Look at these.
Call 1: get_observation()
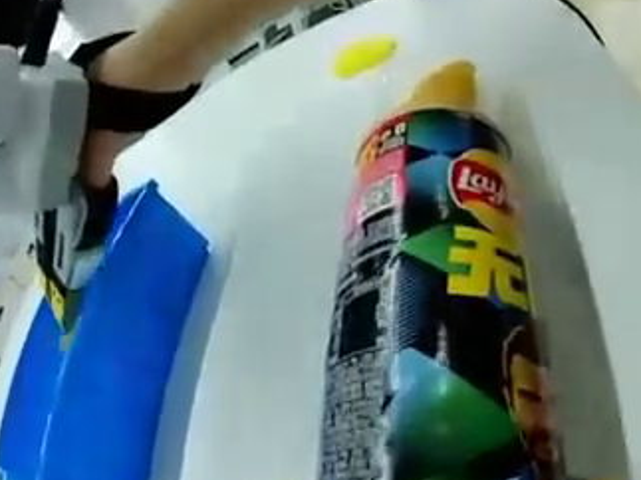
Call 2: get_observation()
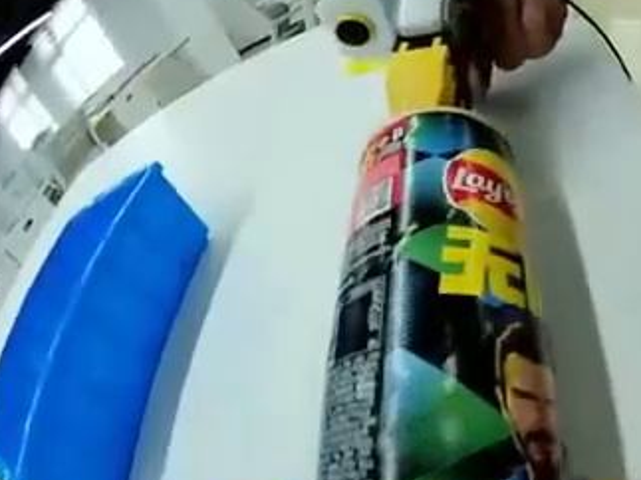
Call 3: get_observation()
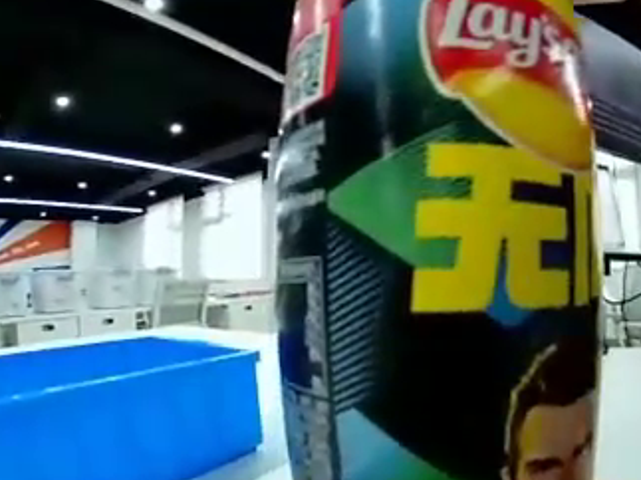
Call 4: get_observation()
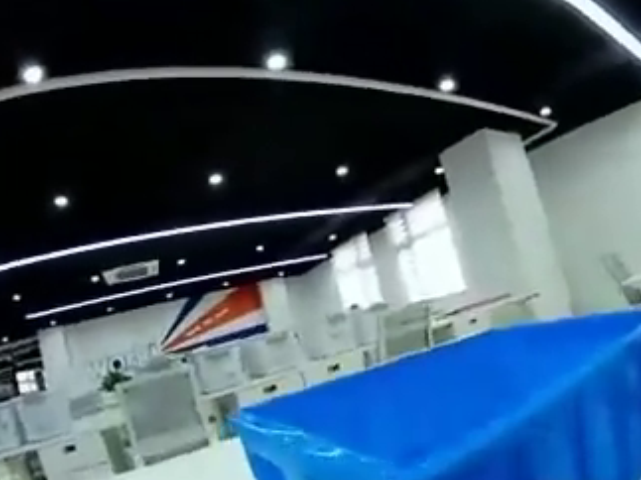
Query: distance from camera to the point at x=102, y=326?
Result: Roughly 7.020 m.
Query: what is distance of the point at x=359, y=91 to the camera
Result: Its depth is about 3.609 m.
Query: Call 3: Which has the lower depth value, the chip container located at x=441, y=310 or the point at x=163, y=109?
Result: The chip container located at x=441, y=310, by the look of it.
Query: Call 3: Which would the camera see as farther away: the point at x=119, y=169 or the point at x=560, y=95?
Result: I'd go with the point at x=119, y=169.
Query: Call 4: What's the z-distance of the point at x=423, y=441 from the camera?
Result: I'd say 0.241 m.
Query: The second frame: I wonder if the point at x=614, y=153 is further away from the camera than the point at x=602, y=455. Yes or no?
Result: yes
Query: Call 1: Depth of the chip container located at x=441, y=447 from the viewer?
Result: About 0.074 m from the camera.
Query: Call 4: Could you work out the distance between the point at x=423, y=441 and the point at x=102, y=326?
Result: The distance is about 8.113 m.
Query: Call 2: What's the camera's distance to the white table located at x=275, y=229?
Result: Maybe 0.283 m.
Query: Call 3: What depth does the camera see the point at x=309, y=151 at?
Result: About 0.067 m.
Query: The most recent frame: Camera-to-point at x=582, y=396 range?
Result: It's roughly 0.108 m from the lens.
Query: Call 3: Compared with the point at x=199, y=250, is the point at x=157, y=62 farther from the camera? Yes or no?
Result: no
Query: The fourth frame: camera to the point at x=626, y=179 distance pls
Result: Looks like 3.865 m.
